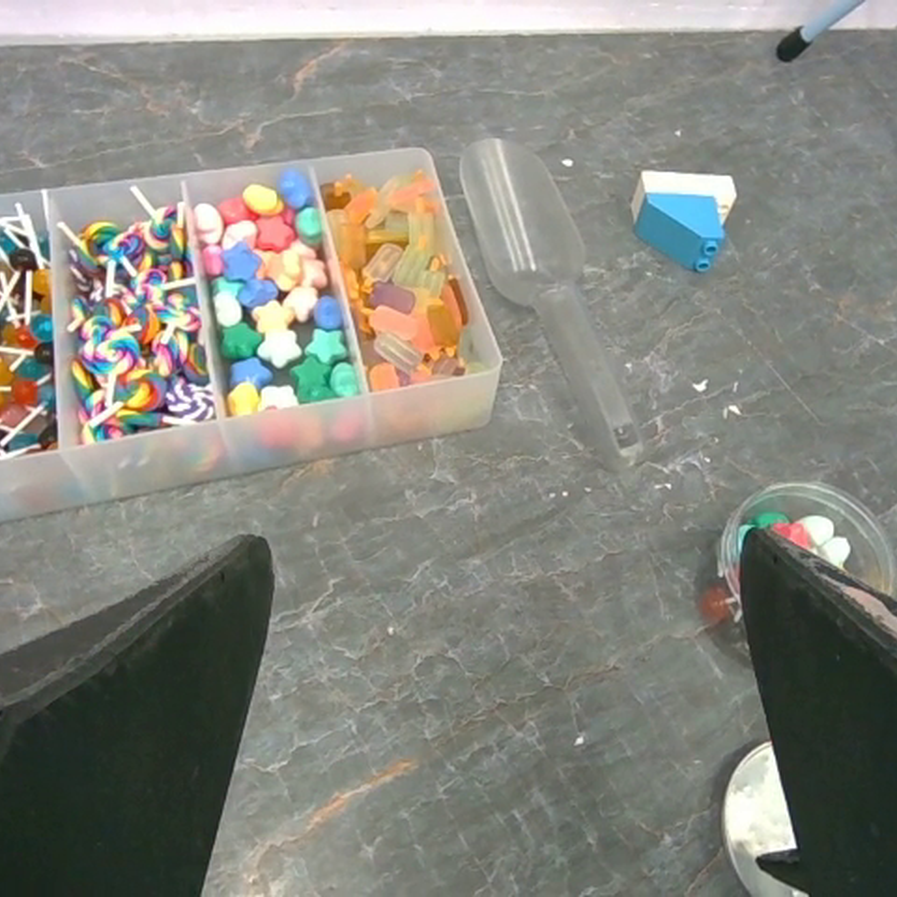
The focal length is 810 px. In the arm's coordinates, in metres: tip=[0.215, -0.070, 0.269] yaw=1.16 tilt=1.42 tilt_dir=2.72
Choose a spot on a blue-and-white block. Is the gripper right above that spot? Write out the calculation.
Blue-and-white block: at (679, 200)
Spot straight below the gripper: (446, 779)
Error right in the image ≈ 0.137 m
Error up in the image ≈ 0.354 m
Image right, in the arm's axes = (cos(yaw), sin(yaw)) = (cos(1.16), sin(1.16)) = (0.399, 0.917)
Image up, in the arm's axes = (-sin(yaw), cos(yaw)) = (-0.917, 0.399)
Move = error right · image right + error up · image up = 0.137 · (0.399, 0.917) + 0.354 · (-0.917, 0.399) = (-0.270, 0.267) m
New position = tip + move = (0.215, -0.070) + (-0.270, 0.267) = (-0.055, 0.197) m
Length of the move = √((-0.270)² + 0.267²) = 0.380 m
Lined up (within 0.02 m)? 0.380 ≥ 0.02, so no
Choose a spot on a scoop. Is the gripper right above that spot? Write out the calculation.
Scoop: at (531, 243)
Spot straight below the gripper: (446, 779)
Error right in the image ≈ 0.040 m
Error up in the image ≈ 0.315 m
Image right, in the arm's axes = (cos(yaw), sin(yaw)) = (cos(1.16), sin(1.16)) = (0.399, 0.917)
Image up, in the arm's axes = (-sin(yaw), cos(yaw)) = (-0.917, 0.399)
Move = error right · image right + error up · image up = 0.040 · (0.399, 0.917) + 0.315 · (-0.917, 0.399) = (-0.273, 0.162) m
New position = tip + move = (0.215, -0.070) + (-0.273, 0.162) = (-0.058, 0.092) m
Length of the move = √((-0.273)² + 0.162²) = 0.317 m
Lined up (within 0.02 m)? 0.317 ≥ 0.02, so no
